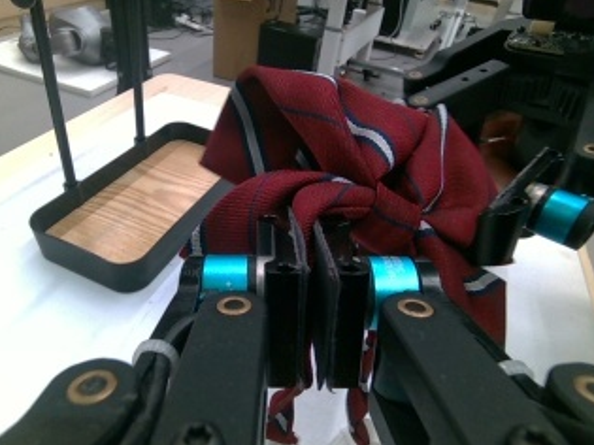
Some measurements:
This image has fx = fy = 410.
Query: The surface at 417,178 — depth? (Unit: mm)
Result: 137 mm
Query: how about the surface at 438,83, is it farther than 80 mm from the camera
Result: yep
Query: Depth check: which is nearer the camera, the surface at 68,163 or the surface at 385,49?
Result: the surface at 68,163
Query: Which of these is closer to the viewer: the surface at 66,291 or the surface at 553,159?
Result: the surface at 553,159
